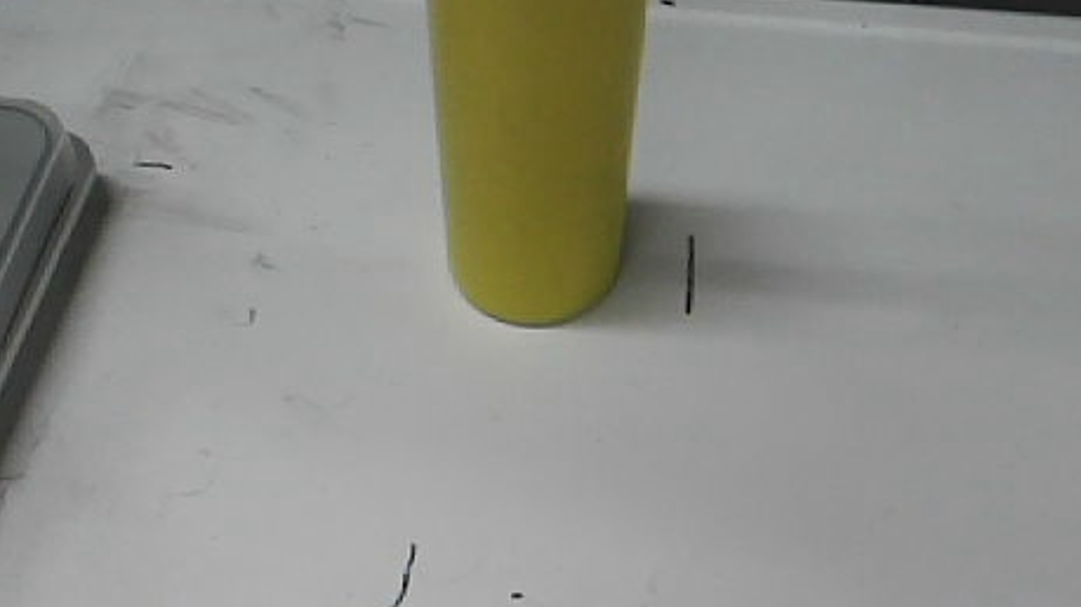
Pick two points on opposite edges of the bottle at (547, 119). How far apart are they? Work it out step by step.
True size ≈ 5.7 cm
Endpoints: (439, 119), (632, 119)
Size in the image = 632 − 439 = 193 px
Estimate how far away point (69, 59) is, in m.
0.478
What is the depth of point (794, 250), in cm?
43.6
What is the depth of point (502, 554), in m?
0.362
